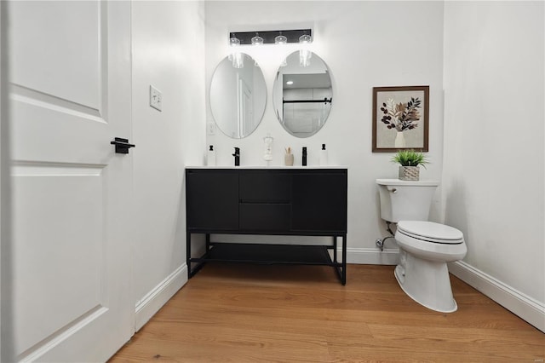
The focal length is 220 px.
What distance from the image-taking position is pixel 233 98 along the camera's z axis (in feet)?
6.49

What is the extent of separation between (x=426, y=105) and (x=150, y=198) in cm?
212

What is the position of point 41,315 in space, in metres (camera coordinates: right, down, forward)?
(-0.66, 0.38, 0.64)

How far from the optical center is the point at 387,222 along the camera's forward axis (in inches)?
72.6

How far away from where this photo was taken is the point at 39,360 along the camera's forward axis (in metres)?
0.64

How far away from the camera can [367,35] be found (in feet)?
6.04

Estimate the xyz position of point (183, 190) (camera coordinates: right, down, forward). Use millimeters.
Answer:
(-613, 62, 1548)

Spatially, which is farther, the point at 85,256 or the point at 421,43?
the point at 421,43

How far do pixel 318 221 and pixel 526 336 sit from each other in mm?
1074

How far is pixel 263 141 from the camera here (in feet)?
6.37

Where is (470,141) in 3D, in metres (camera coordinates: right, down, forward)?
(1.36, -0.27, 1.54)

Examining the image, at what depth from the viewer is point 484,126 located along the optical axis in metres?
1.43

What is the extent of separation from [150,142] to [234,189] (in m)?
0.59

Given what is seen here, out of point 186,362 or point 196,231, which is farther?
point 196,231

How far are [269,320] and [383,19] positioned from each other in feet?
7.63

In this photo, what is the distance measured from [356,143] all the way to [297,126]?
1.68ft

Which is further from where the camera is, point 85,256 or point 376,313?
point 376,313

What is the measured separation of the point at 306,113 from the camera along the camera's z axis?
6.26 feet

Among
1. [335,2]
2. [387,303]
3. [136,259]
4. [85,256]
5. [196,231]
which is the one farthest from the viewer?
[335,2]

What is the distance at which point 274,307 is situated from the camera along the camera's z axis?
4.18ft

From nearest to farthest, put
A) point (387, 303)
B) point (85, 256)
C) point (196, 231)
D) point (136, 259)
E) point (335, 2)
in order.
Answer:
point (85, 256), point (136, 259), point (387, 303), point (196, 231), point (335, 2)

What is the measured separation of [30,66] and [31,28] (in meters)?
0.10

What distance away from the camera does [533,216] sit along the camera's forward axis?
1120 millimetres
